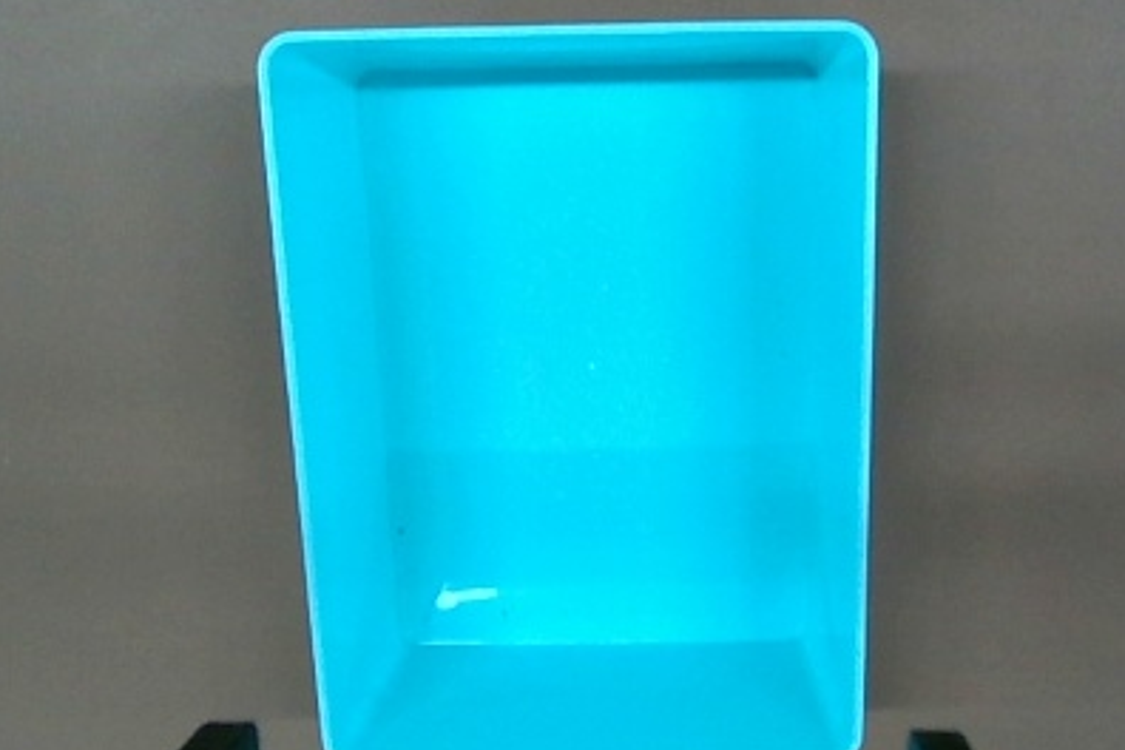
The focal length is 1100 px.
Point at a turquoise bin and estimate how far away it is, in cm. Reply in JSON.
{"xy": [575, 251], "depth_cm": 52.8}
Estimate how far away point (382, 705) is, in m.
0.524
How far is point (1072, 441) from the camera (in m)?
0.548
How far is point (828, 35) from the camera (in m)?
0.414
